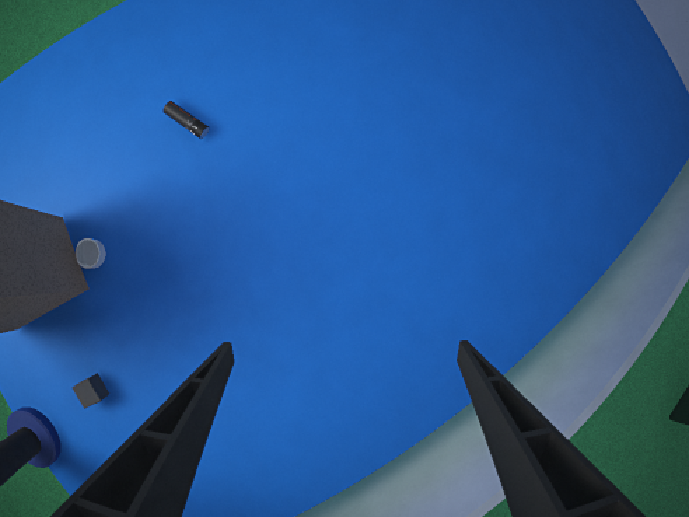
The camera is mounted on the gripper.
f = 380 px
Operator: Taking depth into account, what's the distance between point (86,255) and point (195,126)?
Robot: 21.4 cm.
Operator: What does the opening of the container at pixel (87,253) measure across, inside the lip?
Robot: 3.2 cm.
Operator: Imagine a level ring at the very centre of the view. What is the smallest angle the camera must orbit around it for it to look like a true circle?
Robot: 11 degrees.
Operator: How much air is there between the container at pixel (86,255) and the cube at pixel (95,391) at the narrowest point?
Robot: 13.4 cm.
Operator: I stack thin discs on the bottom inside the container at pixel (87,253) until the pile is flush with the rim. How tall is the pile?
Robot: 1.5 cm.
